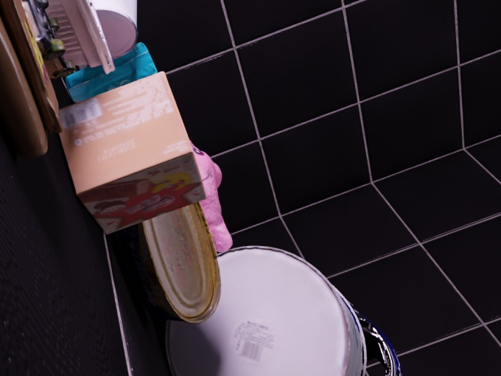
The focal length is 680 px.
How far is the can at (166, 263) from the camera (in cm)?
62.6
